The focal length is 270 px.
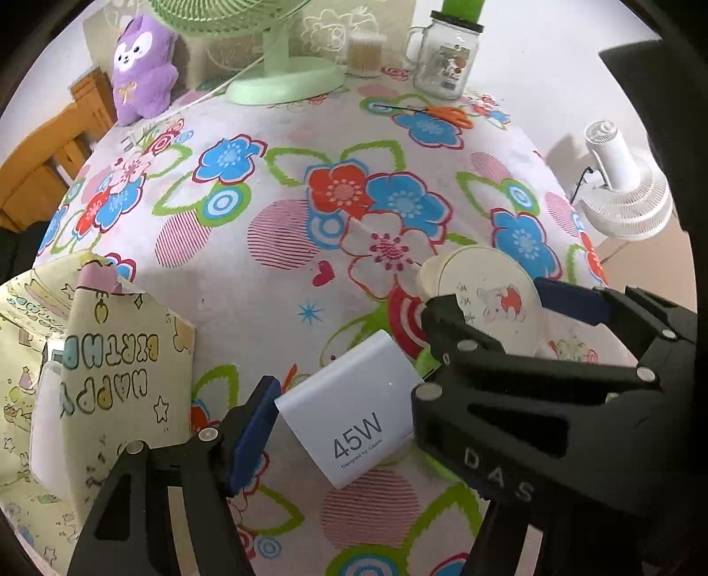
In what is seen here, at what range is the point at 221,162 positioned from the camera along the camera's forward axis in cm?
20.9

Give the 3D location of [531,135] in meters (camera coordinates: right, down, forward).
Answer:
(0.426, -0.423, 0.457)

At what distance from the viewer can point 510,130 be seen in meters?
0.283

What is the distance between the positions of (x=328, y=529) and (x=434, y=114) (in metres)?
0.413

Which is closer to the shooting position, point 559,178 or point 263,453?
point 263,453

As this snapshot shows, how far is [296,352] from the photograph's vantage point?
15.3cm

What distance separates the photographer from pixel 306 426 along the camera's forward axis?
0.095 meters

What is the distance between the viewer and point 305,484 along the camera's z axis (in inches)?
4.95

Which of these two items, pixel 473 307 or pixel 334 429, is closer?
pixel 334 429

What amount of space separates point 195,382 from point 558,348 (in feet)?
0.837

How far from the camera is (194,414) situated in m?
0.133

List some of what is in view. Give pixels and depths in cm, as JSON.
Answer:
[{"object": "floral tablecloth", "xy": [274, 230], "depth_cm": 18.2}]

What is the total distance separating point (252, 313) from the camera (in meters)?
0.159

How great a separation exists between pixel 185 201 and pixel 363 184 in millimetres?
156

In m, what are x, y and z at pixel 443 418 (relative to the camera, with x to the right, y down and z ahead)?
(0.021, 0.027, 0.061)

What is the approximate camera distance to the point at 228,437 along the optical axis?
7.3cm

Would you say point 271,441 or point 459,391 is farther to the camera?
point 271,441

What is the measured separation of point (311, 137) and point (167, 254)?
0.173 metres
